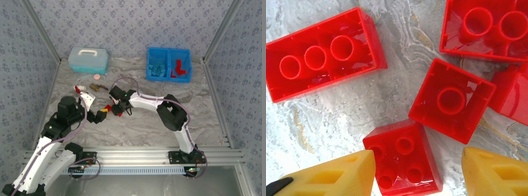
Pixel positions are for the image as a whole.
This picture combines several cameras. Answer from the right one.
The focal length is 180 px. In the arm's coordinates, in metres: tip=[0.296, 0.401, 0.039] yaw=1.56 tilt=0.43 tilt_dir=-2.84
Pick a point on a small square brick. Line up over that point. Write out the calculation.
Small square brick: at (404, 164)
Where the gripper would land: (419, 154)
Gap right in the image: about -0.009 m
Gap up in the image: about -0.006 m
Image right, in the arm's axes = (cos(yaw), sin(yaw)) = (cos(1.56), sin(1.56)) = (0.011, 1.000)
Image up, in the arm's axes = (-sin(yaw), cos(yaw)) = (-1.000, 0.011)
Move = gap right * image right + gap up * image up = -0.009 * (0.011, 1.000) + (-0.006) * (-1.000, 0.011) = (0.006, -0.009) m
Target = tip + move = (0.296, 0.401) + (0.006, -0.009) = (0.302, 0.392) m
Distance to move = sqrt(0.006^2 + (-0.009)^2) = 0.011 m
Already lined up (within 0.02 m)? 0.011 < 0.02, so yes
